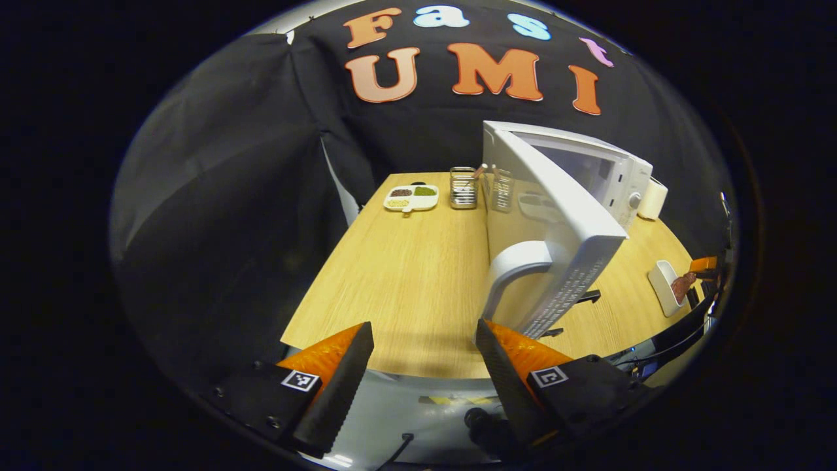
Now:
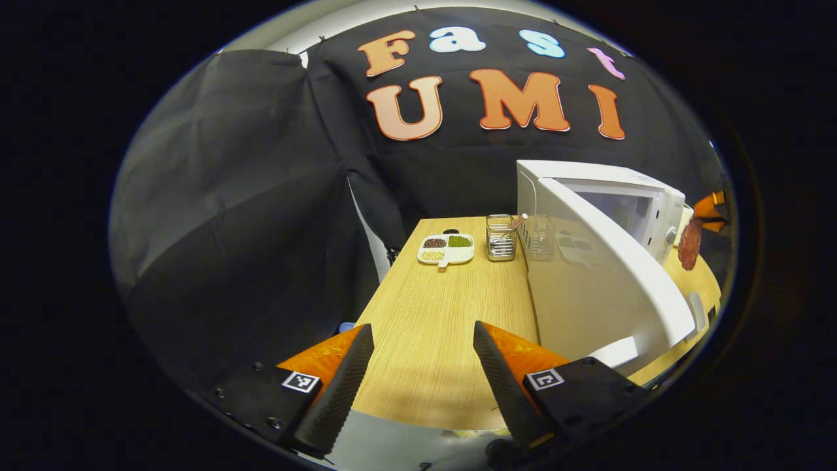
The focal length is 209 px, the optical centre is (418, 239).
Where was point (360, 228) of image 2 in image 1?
[331, 183]
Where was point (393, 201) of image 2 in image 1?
[364, 158]
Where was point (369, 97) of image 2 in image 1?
[347, 65]
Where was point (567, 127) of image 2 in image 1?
[540, 97]
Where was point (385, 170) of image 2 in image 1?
[358, 130]
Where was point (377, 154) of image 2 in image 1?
[351, 115]
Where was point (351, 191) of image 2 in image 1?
[324, 150]
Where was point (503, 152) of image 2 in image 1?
[473, 115]
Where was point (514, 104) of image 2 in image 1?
[488, 74]
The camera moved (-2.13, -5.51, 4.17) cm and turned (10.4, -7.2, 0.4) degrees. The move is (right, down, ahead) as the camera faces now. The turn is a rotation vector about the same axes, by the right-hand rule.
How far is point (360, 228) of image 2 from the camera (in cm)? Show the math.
Same point in image 1: (331, 183)
Lens distortion: too large to triangulate
Depth ≈ 104.0 cm
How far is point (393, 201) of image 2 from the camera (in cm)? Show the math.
Same point in image 1: (364, 158)
Lens distortion: too large to triangulate
Depth ≈ 102.7 cm
